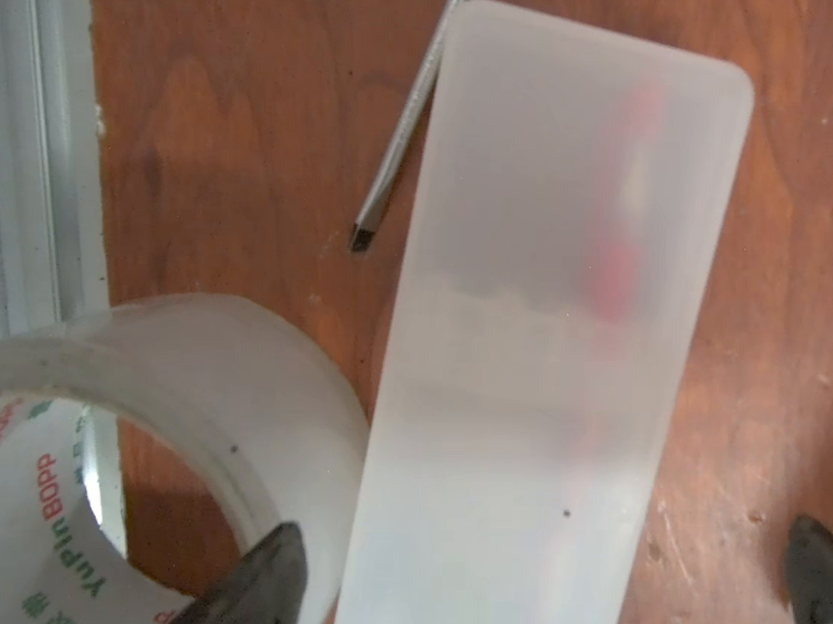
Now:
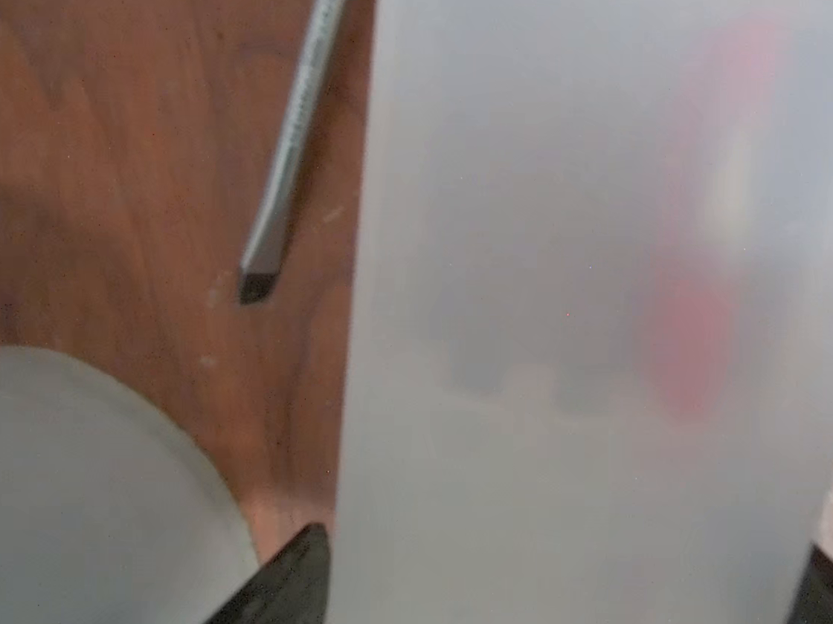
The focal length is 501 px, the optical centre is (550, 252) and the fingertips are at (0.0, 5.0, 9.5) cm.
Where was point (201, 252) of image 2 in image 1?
[319, 218]
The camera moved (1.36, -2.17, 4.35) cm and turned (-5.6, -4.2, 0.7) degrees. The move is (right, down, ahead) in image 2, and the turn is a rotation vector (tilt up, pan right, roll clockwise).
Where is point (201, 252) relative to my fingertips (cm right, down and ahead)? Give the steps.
Match in image 1: (319, 218)
Lens distortion: small
With the camera's turn undone = (319, 218) rotated by (5.6, 4.2, -0.7) degrees = (359, 173)
Parallax in x = 359 - 201 = 158 px
Pixels from centre = 359 - 550 = -191 px
Depth = (focal length · move right - pixels from centre · move ahead) / parallax = (501 · 1.36 - (-191) · 4.35) / 158 = (681.36 - (-830.85)) / 158 = 1512.21 / 158 = 9.6 cm
Right of the camera = (x - centre x) · depth / focal length = (201 - 550) · 9.6 / 501 = -6.7 cm
Down from the camera = (y - centre y) · depth / focal length = (252 - 252) · 9.6 / 501 = 0.0 cm
Offset = (right, down, depth) - fingertips = (-6.7, 0.0, 9.6) - (0.0, 5.0, 9.5) = (-6.7, -5.0, 0.1) cm
If I closed now, would that point be between the fingertips? no
